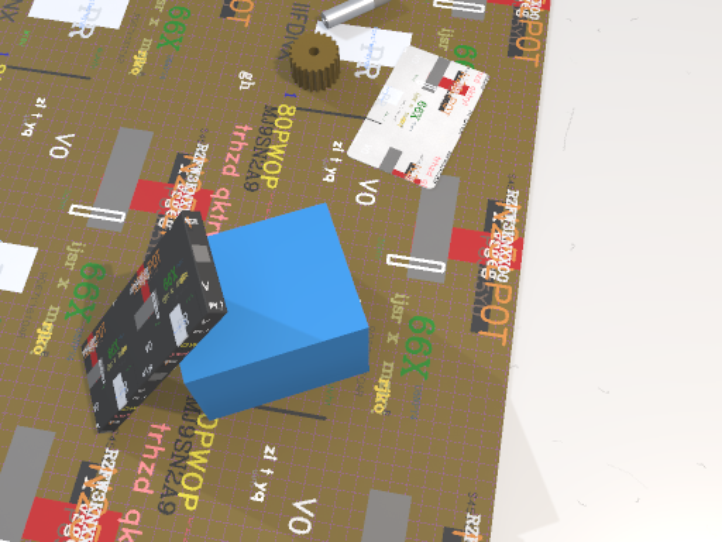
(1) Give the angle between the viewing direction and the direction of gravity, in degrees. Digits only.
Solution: 24
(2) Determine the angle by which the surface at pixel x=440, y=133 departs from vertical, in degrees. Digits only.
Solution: 90
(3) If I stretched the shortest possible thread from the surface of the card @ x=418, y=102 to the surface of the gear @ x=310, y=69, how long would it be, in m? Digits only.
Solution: 0.027
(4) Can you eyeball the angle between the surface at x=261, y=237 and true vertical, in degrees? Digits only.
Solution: 90
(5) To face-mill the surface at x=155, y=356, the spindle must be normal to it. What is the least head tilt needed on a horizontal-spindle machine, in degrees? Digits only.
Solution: 35
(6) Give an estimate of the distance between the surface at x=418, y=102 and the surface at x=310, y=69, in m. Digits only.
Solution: 0.065
